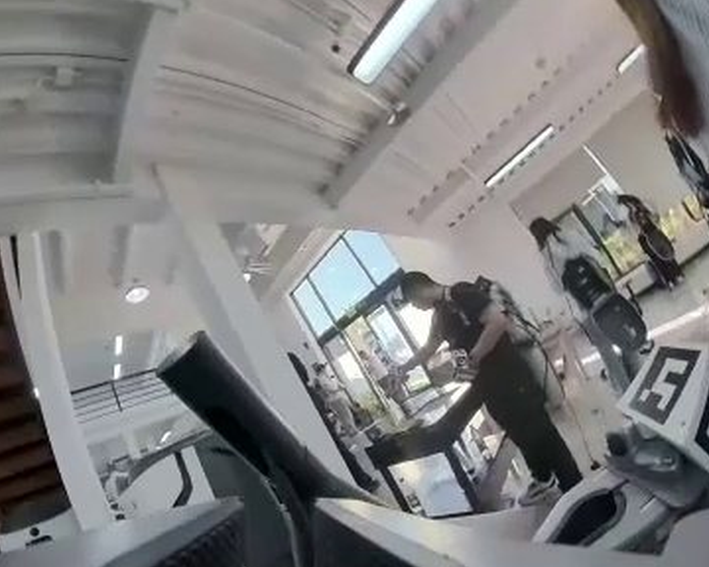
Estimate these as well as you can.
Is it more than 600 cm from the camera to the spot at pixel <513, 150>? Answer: No
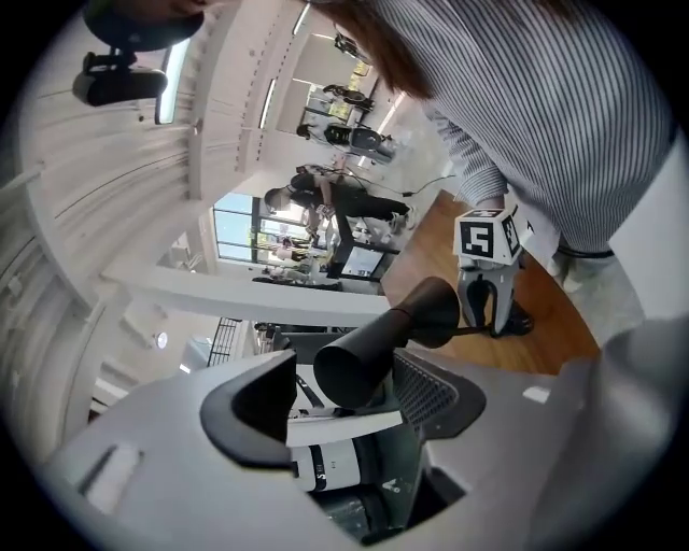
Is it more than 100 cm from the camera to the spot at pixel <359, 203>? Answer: Yes
